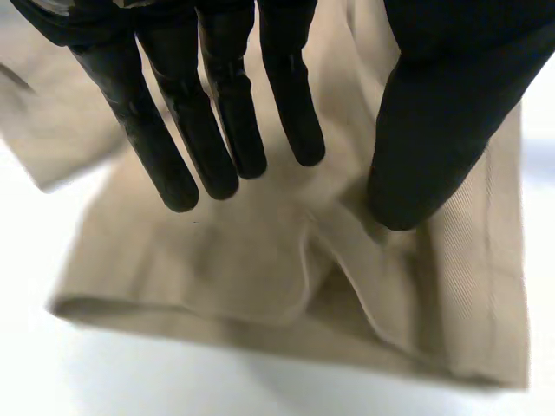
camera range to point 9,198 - 0.269 meters.
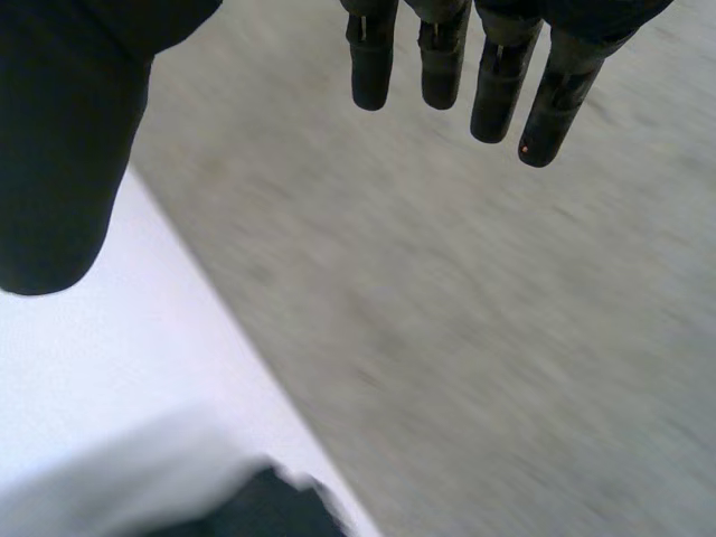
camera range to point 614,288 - 0.548 meters.
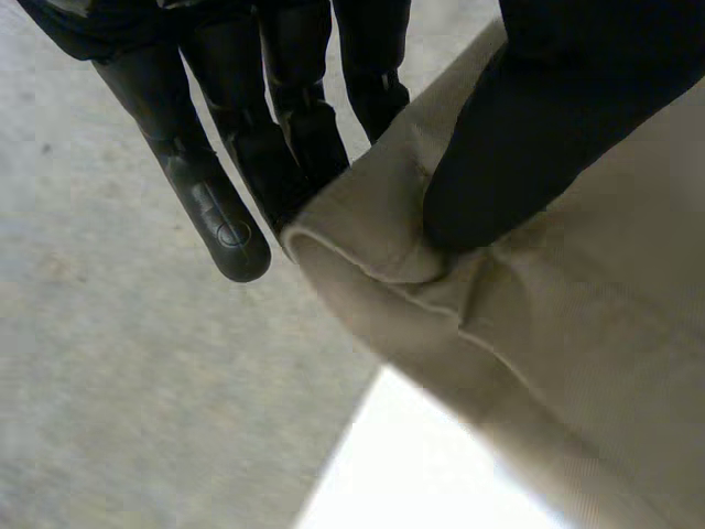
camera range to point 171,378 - 0.525 meters.
